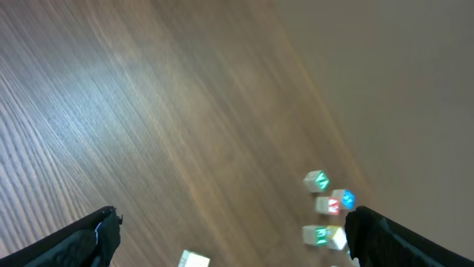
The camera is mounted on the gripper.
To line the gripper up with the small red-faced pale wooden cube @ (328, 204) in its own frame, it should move 17.1cm right and 24.4cm down.
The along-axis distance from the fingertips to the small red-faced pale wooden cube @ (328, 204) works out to 27.6cm.
